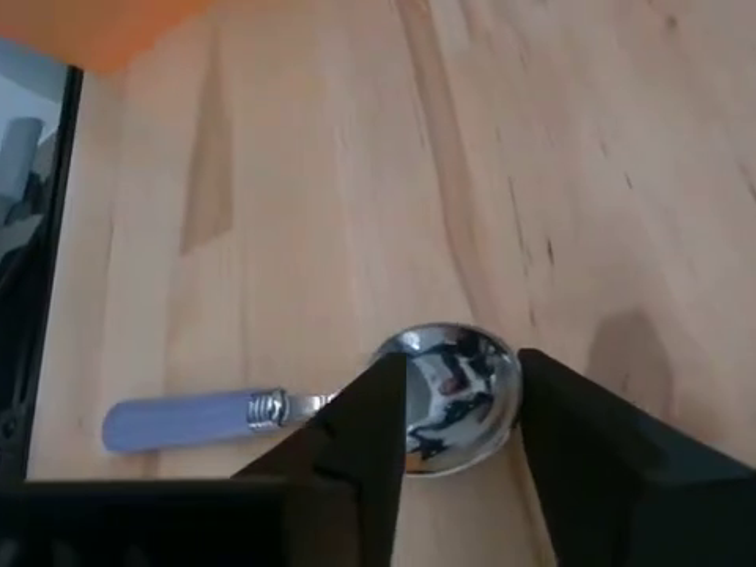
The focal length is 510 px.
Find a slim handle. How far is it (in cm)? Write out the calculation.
Pixel: (151, 424)
Opposite edges: (193, 396), (196, 445)
Apparent size = √((196 − 193)² + (445 − 396)²) = 49 px
Actual size ≈ 1.6 cm
Distance = focal length × actual size ÷ apparent size = 510 × 1.6 ÷ 49 = 16.7 cm
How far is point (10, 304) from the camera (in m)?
0.261
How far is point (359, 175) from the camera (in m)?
0.162
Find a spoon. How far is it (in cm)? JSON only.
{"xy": [463, 372], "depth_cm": 10.1}
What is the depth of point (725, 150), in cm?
10.7
